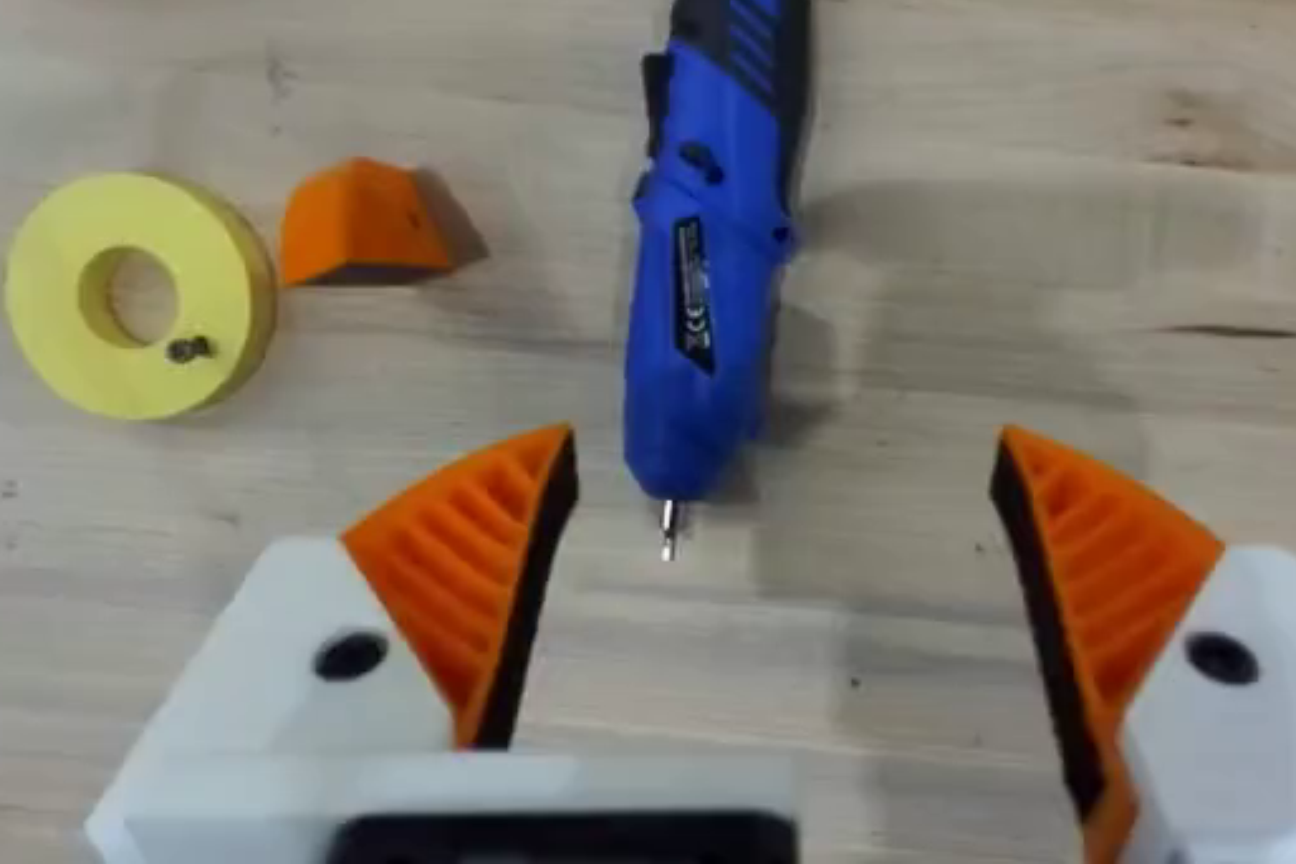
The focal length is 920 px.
In reality, the yellow disc is nine centimetres wide.
From the viewpoint of this photo, the screwdriver is thirty centimetres away.
The yellow disc lies at roughly thirty-three centimetres from the camera.
